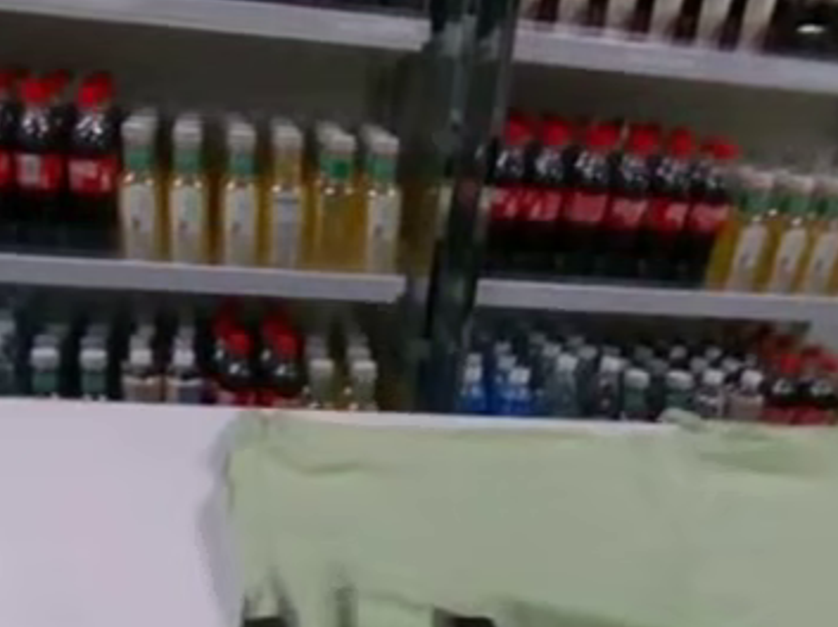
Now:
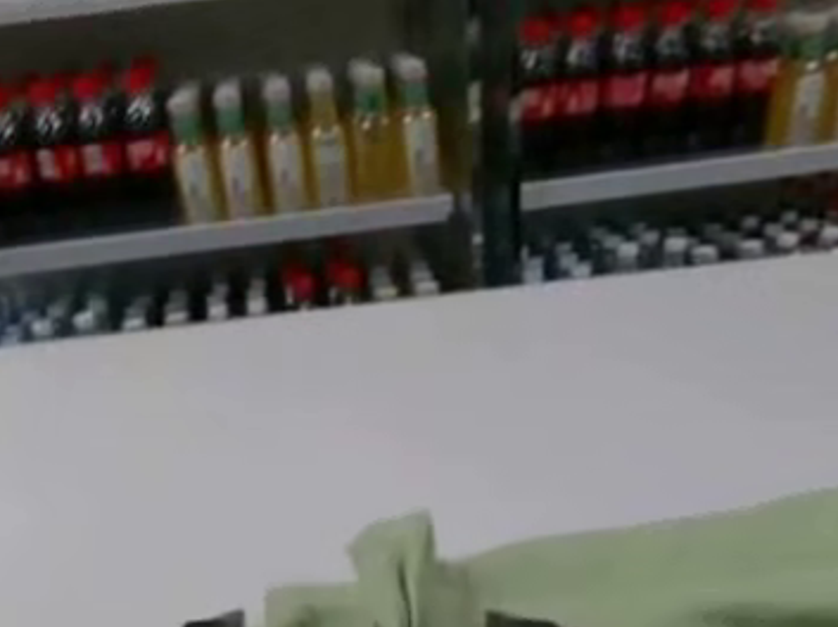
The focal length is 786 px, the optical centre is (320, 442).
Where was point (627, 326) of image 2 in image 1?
[644, 489]
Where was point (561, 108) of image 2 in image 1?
[524, 212]
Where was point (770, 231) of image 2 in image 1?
[696, 365]
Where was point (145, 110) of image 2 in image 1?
[96, 129]
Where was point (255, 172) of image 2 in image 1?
[205, 217]
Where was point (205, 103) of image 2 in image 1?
[162, 134]
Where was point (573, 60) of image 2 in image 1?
[542, 168]
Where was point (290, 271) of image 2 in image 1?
[224, 325]
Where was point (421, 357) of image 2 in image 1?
[418, 492]
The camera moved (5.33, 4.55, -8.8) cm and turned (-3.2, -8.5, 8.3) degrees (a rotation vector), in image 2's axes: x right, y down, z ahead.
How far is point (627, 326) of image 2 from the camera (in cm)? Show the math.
Match in image 1: (644, 489)
Lens distortion: small
Corrected for the turn = (644, 489) rotated by (3.2, 8.5, -8.3) degrees = (791, 387)
Disparity in x = 791 − 627 = 164 px
Pixels from centre = 791 − 320 = 471 px
Depth = (focal length × move right − pixels from centre × move ahead) / disparity = (786 × 5.33 − 471 × (-8.8)) / 164 = (4189.38 − (-4144.8)) / 164 = 8334.18 / 164 = 50.8 cm
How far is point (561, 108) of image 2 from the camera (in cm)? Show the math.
Match in image 1: (524, 212)
Lens distortion: small
Corrected for the turn = (524, 212) rotated by (3.2, 8.5, -8.3) degrees = (617, 113)
Disparity in x = 617 − 561 = 56 px
Pixels from centre = 617 − 320 = 297 px
Depth = (focal length × move right − pixels from centre × move ahead) / disparity = (786 × 5.33 − 297 × (-8.8)) / 56 = (4189.38 − (-2613.6)) / 56 = 6802.98 / 56 = 121.5 cm
